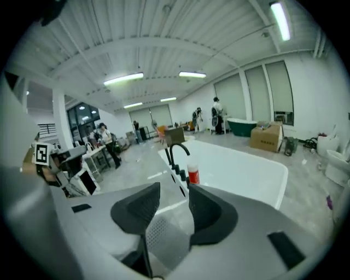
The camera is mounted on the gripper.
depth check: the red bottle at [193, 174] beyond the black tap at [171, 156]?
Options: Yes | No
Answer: No
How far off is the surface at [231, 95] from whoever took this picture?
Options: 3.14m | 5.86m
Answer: 3.14m
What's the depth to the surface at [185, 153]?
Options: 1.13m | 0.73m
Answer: 1.13m
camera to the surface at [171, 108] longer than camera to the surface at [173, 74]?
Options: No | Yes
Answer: Yes
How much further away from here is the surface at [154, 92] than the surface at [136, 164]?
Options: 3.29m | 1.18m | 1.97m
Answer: 1.97m
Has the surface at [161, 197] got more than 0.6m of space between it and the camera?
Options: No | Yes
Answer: Yes
